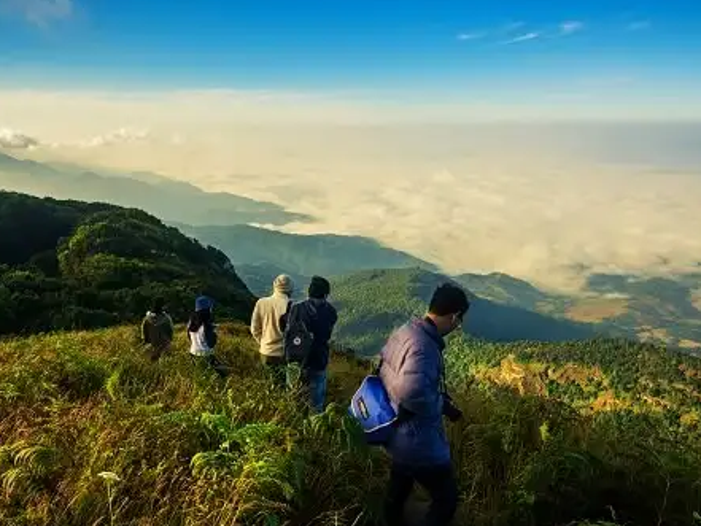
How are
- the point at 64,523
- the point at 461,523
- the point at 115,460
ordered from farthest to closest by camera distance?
the point at 461,523 → the point at 115,460 → the point at 64,523

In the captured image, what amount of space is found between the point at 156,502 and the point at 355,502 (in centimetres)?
157

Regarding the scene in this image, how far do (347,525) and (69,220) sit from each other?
264 ft

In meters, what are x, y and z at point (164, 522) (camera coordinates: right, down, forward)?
(-1.28, 1.78, 4.04)

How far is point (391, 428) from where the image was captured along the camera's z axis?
15.6ft

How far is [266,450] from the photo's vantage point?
4900mm

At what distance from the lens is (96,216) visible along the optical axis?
2998 inches

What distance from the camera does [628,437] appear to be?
23.5 feet

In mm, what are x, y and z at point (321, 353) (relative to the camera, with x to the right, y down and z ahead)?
(-422, 1275, 8431)

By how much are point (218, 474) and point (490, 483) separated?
2.93 metres

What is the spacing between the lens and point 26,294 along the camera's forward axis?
35790 mm

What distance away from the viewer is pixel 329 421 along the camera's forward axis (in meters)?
5.78

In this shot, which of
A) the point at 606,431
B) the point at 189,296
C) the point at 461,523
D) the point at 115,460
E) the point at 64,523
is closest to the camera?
the point at 64,523

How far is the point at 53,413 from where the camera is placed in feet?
18.3

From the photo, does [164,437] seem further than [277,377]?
No

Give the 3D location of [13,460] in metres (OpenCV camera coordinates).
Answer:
(-2.67, 1.57, 4.55)

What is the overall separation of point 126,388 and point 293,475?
333 centimetres

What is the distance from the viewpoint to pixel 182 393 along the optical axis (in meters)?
6.72

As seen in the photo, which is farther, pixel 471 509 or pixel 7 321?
pixel 7 321

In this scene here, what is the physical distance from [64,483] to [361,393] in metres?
2.37

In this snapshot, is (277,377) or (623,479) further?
(277,377)

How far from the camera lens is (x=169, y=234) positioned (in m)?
77.1

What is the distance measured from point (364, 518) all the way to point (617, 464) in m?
2.68
